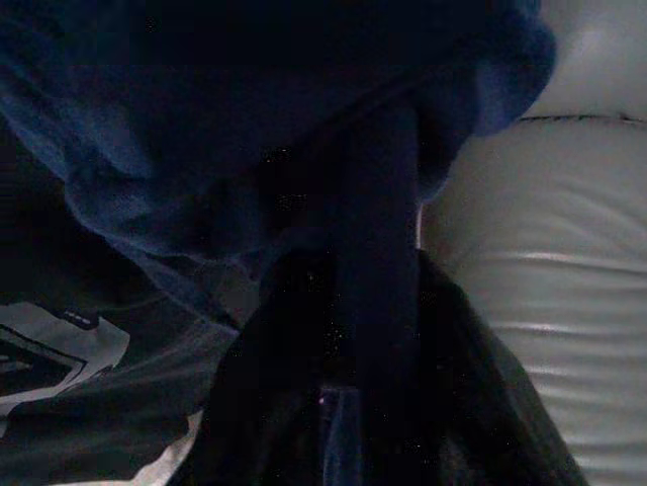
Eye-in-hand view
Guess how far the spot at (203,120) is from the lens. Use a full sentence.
Along the camera's viewing axis, the spot at (203,120) is 2.4 inches out.
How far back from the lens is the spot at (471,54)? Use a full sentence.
From where the picture was taken, the spot at (471,54) is about 2.5 inches away.
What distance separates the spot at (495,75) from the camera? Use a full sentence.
Seen from the camera, the spot at (495,75) lies at a depth of 2.6 inches.
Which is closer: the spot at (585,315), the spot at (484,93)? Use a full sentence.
Of the spot at (484,93) and the spot at (585,315), the one nearer the lens is the spot at (484,93).
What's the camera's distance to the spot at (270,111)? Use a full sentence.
The range from the camera to the spot at (270,111) is 2.5 inches.
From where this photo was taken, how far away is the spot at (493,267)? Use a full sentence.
The camera's distance to the spot at (493,267) comes out to 15.5 inches.
